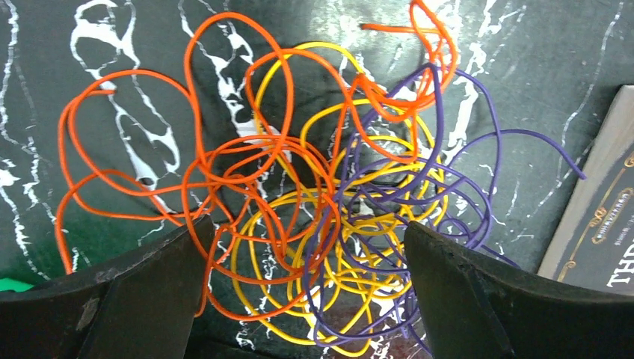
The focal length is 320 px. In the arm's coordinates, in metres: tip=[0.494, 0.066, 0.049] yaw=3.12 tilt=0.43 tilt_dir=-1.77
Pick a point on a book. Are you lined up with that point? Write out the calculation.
Book: at (588, 258)
Where the gripper would land: (302, 195)
Gap right in the image ≈ 0.180 m
Gap up in the image ≈ -0.049 m
Image right, in the arm's axes = (cos(yaw), sin(yaw)) = (cos(3.12), sin(3.12)) = (-1.000, 0.022)
Image up, in the arm's axes = (-sin(yaw), cos(yaw)) = (-0.022, -1.000)
Move = gap right · image right + gap up · image up = 0.180 · (-1.000, 0.022) + (-0.049) · (-0.022, -1.000) = (-0.179, 0.053) m
Goal = tip + move = (0.494, 0.066) + (-0.179, 0.053) = (0.315, 0.119) m
Length of the move = √((-0.179)² + 0.053²) = 0.187 m
Lined up (within 0.02 m)? 0.187 ≥ 0.02, so no
